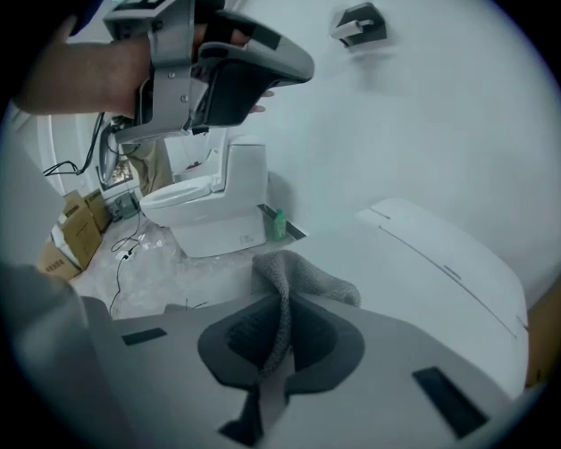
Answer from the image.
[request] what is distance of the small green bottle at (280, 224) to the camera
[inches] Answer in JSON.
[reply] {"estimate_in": 35.9}
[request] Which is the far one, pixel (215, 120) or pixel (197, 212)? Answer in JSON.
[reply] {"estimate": "pixel (197, 212)"}
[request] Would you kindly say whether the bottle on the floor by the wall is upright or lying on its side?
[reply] The bottle is standing upright.
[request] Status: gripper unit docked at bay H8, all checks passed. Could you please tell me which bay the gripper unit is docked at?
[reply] Bay H8
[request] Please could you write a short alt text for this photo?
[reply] A gripper holds a cloth in a white room with a toilet, cardboard boxes and another gripper held by a person.
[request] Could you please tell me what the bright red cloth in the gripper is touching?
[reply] The cloth held in the gripper is actually grey rather than red, and it rests against a white surface.
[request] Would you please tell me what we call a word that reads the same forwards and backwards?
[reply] A palindrome
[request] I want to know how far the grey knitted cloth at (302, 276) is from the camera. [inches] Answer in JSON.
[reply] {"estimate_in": 4.3}
